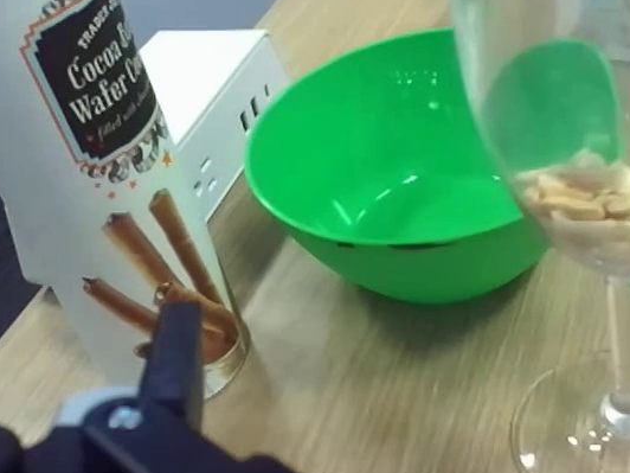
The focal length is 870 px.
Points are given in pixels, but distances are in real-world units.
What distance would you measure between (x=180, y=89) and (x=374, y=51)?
0.106m

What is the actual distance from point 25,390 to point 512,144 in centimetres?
27.0

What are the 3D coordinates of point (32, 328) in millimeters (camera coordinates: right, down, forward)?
(-138, 45, 421)

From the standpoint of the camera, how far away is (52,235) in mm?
302

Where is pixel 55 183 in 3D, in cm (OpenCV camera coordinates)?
(-8.7, -1.8, 28.6)

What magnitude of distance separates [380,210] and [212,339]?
11.5 centimetres

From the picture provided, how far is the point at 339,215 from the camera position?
0.409 metres

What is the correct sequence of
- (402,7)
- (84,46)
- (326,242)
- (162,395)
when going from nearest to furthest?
(162,395)
(84,46)
(326,242)
(402,7)

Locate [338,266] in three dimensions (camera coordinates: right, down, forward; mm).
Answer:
(9, 12, 344)

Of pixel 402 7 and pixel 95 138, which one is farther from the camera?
pixel 402 7

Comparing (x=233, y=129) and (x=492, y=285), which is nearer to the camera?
(x=492, y=285)

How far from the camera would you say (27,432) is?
36.9 cm

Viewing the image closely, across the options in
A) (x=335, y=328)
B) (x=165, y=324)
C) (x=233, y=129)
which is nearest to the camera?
(x=165, y=324)

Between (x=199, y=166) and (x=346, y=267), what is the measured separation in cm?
12.8

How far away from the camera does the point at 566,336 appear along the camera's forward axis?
1.123ft

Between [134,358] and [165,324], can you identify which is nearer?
[165,324]

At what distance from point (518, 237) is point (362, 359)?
8.4cm

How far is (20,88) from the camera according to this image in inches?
10.36

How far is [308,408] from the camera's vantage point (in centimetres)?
34.5

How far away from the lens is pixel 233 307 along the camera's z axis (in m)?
0.361

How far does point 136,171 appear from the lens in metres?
0.295

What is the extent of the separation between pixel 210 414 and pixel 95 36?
16.1cm

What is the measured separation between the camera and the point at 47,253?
0.310 metres
